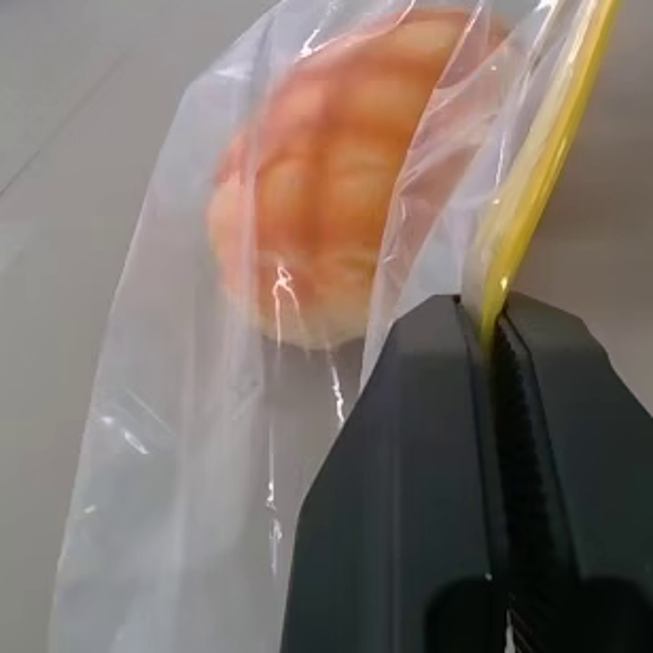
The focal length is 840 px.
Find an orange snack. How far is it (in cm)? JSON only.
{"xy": [319, 155], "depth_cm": 17.9}
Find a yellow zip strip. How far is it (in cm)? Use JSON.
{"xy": [516, 208], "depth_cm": 9.8}
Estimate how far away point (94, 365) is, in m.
0.209
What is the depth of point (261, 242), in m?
0.183
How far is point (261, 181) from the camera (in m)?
0.184
